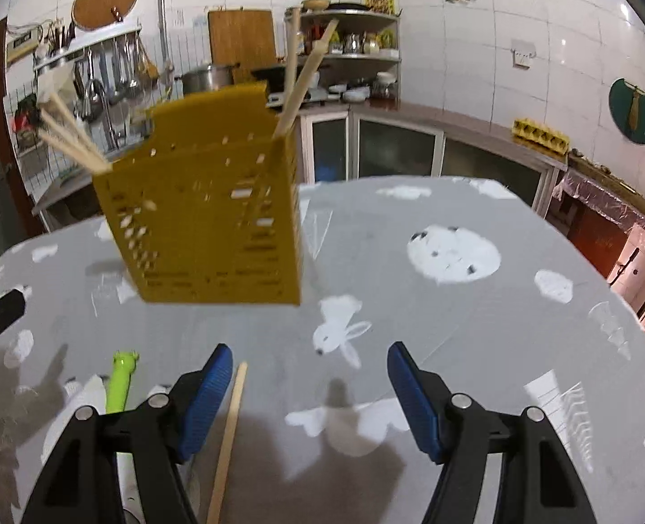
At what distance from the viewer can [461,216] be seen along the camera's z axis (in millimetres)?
328

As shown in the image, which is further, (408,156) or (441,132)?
(408,156)

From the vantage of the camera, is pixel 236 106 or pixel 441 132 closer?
pixel 236 106

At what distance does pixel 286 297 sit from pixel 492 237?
0.257 meters

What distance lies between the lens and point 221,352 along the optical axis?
0.334 feet

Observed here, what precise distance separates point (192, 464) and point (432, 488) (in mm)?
138

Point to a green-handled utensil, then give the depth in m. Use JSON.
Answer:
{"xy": [121, 384], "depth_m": 0.147}

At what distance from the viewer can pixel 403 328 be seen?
198 millimetres

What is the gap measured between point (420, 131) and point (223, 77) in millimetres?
921

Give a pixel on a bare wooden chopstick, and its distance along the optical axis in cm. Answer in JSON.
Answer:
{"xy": [227, 454], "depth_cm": 12.2}

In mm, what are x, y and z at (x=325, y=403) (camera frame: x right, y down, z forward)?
(3, 86, 155)

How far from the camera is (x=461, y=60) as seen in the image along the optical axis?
117.1cm

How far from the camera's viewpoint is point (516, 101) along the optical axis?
106.6 centimetres

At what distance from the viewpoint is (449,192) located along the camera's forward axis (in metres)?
0.380

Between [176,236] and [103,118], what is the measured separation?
140.5 cm

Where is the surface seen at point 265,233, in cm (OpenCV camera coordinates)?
(-3.8, -1.9, 18.4)

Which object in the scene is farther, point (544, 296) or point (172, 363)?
point (544, 296)

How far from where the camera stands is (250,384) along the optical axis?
16.4 cm

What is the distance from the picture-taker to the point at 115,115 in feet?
3.115

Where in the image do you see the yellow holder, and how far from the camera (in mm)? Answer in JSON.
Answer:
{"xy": [213, 220], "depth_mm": 175}

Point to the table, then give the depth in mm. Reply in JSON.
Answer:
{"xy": [465, 193], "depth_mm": 382}
